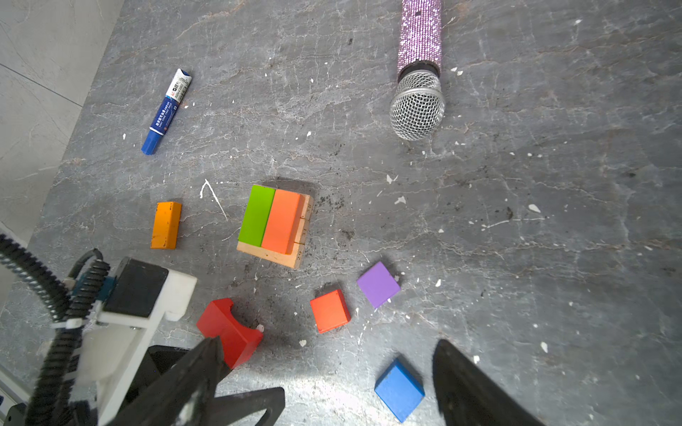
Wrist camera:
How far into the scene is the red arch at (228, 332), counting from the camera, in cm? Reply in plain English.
The red arch at (228, 332) appears at a camera distance of 23.8 centimeters.

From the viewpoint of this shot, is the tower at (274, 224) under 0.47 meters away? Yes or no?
Yes.

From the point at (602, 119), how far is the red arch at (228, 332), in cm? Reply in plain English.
A string stretched from the point at (602, 119) to the red arch at (228, 332) would measure 38.7 centimeters.

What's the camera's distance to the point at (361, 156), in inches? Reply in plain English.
From the lens, the point at (361, 156) is about 10.4 inches away.

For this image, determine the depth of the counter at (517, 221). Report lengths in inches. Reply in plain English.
In camera coordinates, the counter at (517, 221) has a depth of 8.2 inches.

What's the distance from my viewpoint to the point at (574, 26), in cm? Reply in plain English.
Along the camera's viewing axis, the point at (574, 26) is 22.7 centimeters out.

